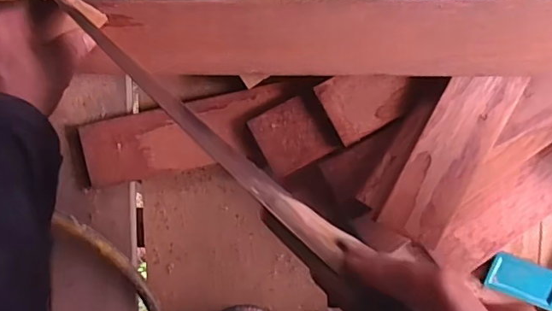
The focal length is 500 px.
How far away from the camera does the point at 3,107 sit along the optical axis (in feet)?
1.12

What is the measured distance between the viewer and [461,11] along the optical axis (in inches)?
16.88

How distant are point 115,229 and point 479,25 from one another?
395 mm

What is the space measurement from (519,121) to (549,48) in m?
0.07

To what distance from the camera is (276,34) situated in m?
0.44

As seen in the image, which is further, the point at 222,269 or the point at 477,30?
the point at 222,269

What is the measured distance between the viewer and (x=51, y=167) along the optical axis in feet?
1.26

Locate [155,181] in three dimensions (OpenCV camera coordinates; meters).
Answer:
(-0.125, 0.027, 0.510)

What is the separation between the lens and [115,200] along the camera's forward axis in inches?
19.80

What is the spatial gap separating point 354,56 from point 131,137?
0.745 feet

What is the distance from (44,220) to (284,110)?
23.0cm

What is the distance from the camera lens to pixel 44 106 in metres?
0.36

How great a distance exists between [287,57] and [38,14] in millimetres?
211

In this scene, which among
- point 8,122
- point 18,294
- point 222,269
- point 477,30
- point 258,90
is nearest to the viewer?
point 18,294

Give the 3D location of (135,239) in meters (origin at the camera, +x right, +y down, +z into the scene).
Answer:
(-0.147, 0.087, 0.517)

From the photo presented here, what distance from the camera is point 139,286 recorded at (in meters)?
0.51

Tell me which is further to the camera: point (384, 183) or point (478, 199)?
point (478, 199)

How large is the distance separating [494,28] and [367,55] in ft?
0.35

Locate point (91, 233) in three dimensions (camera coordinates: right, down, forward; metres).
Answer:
(-0.186, 0.078, 0.494)

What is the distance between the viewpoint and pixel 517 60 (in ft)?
1.46

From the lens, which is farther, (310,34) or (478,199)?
(478,199)

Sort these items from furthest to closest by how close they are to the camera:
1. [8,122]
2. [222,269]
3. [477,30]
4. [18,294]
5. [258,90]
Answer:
[222,269]
[258,90]
[477,30]
[8,122]
[18,294]

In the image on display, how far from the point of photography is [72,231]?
0.48 metres
